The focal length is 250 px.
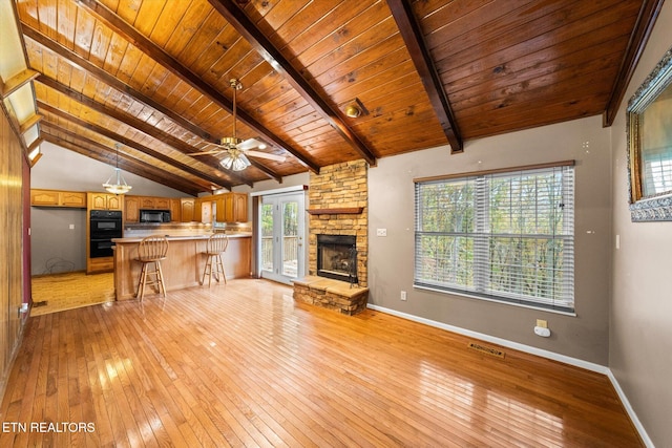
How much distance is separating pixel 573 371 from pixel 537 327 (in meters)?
0.42

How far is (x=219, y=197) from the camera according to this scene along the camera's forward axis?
675 cm

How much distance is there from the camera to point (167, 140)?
187 inches

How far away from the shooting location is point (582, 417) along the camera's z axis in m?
1.81

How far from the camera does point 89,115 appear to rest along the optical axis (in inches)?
179

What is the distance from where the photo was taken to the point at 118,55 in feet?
9.50

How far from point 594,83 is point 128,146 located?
25.1ft

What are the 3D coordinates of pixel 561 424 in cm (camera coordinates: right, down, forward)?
(156, 139, 174)

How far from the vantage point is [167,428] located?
167cm

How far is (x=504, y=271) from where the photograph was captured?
9.37 ft

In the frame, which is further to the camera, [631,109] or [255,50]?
[255,50]

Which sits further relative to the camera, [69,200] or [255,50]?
[69,200]

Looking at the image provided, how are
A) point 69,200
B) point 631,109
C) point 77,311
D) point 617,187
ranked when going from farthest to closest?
point 69,200 > point 77,311 > point 617,187 > point 631,109

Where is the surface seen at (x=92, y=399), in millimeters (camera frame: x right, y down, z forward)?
(-1862, 1343, 1933)

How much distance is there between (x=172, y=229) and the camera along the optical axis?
801 centimetres

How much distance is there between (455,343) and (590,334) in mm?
1199

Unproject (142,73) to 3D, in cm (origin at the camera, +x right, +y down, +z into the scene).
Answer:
(-242, -188, 315)

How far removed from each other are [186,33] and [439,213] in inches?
135

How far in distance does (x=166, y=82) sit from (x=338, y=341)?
3.88 metres

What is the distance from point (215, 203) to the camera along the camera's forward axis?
277 inches

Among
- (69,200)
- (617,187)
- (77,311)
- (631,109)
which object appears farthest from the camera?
(69,200)

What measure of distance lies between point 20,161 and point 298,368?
3806 millimetres

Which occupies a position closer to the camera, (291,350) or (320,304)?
(291,350)
